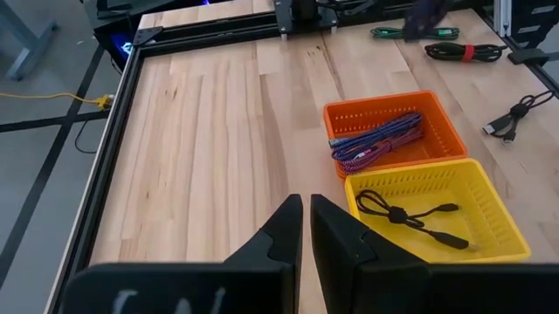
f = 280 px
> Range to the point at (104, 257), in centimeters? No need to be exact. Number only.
37
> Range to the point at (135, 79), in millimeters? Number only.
573
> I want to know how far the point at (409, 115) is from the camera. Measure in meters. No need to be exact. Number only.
0.39
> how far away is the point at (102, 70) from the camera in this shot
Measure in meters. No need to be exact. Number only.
2.05
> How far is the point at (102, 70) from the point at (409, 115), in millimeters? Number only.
2306
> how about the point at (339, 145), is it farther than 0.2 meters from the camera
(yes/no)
Yes.
